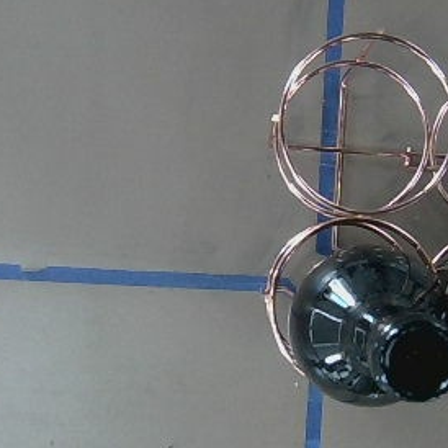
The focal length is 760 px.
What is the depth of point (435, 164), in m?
0.471
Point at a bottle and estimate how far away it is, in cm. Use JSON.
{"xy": [373, 339], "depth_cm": 24.5}
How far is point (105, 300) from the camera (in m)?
0.477
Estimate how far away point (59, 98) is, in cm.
46.2
